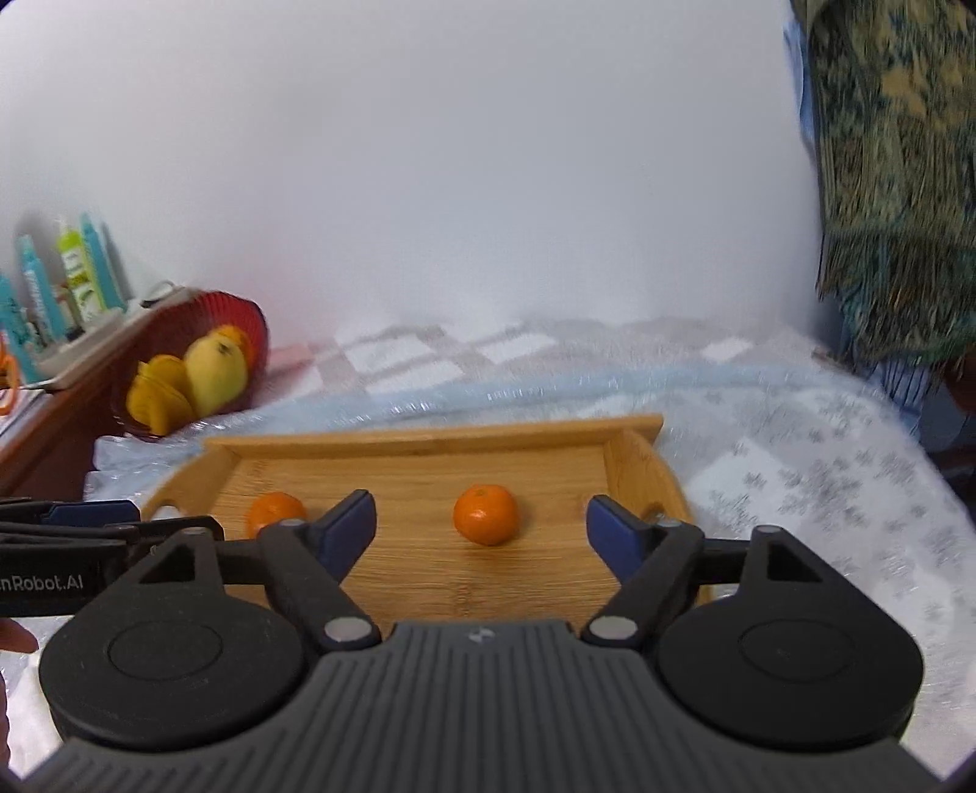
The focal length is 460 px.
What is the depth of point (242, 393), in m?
0.433
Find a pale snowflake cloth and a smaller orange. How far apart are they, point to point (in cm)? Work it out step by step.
Pale snowflake cloth: pixel (824, 501), depth ≈ 23.7 cm
Smaller orange: pixel (485, 514), depth ≈ 23.8 cm
Gap across the image ≈ 22.9 cm
Depth gap = 23.8 − 23.7 = 0.1 cm
Straight-line distance = √(gap across the image² + depth gap²) = √(22.9² + 0.1²) = 22.9 cm
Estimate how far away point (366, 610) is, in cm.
22.3
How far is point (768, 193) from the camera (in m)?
0.454
